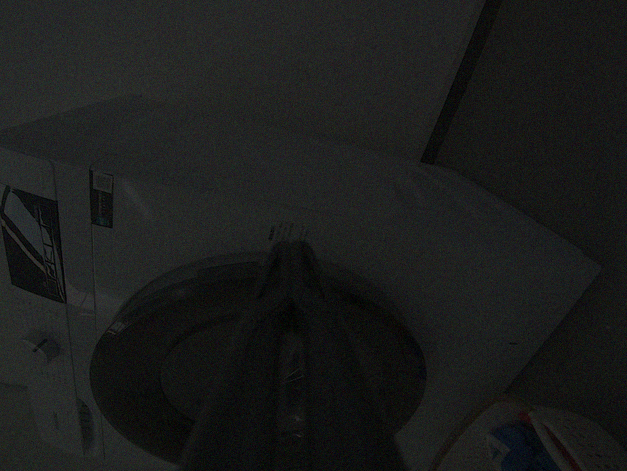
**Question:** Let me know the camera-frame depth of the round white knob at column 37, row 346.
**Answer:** 42 cm.

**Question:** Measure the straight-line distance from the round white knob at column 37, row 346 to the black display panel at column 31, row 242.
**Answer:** 17 cm.

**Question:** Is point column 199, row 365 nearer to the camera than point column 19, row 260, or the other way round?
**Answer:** Point column 19, row 260.

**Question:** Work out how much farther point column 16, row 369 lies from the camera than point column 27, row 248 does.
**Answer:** 75 cm.

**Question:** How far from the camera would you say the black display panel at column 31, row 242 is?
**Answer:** 36 cm.

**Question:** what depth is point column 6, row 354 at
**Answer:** 109 cm.

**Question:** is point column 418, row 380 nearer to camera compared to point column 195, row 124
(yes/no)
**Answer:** Yes.

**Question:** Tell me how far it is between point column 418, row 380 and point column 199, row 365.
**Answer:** 33 cm.

